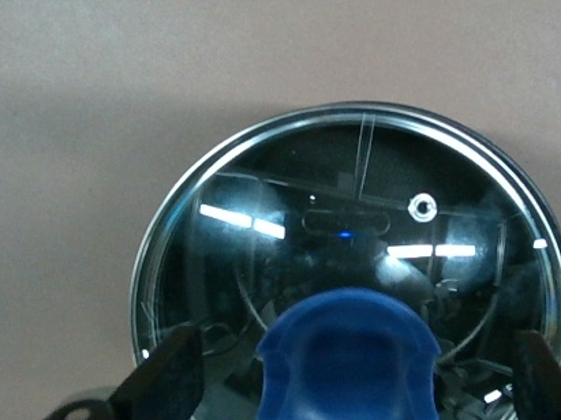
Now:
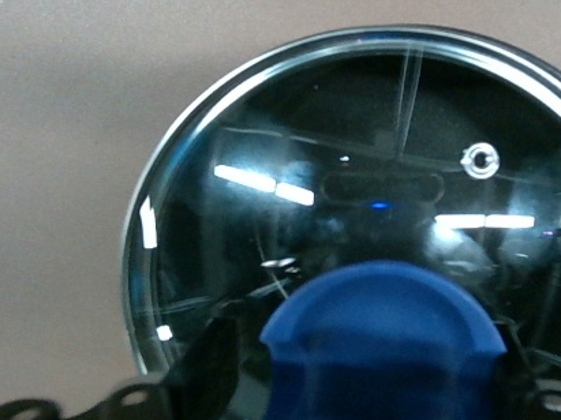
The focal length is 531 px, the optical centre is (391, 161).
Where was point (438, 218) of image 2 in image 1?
[391, 250]
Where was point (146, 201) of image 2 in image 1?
[153, 244]
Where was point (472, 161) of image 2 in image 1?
[416, 208]
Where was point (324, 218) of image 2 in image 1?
[297, 255]
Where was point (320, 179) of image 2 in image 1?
[293, 221]
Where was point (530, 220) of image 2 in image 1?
[462, 250]
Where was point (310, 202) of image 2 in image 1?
[285, 241]
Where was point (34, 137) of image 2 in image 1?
[33, 185]
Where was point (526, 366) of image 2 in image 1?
on the gripper
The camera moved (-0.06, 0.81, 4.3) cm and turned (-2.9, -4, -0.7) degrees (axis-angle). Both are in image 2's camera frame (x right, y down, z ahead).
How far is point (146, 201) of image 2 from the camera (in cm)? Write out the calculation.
Match in image 1: (153, 244)
Lens distortion: small
With the camera's turn undone = (153, 244) rotated by (2.9, 4, 0.7) degrees = (197, 212)
Disparity in x = 197 − 146 = 51 px
Pixels from centre = 197 − 391 = -194 px
Depth = (focal length × move right − pixels from centre × move ahead) ÷ disparity = (531 × (-0.06) − (-194) × 4.3) ÷ 51 = (-31.86 − (-834.2)) ÷ 51 = 802.34 ÷ 51 = 15.7 cm
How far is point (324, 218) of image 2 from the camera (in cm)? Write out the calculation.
Match in image 1: (297, 255)
Lens distortion: small
With the camera's turn undone = (297, 255) rotated by (2.9, 4, 0.7) degrees = (334, 226)
Disparity in x = 334 − 324 = 10 px
Pixels from centre = 334 − 391 = -57 px
Depth = (focal length × move right − pixels from centre × move ahead) ÷ disparity = (531 × (-0.06) − (-57) × 4.3) ÷ 10 = (-31.86 − (-245.1)) ÷ 10 = 213.24 ÷ 10 = 21.3 cm
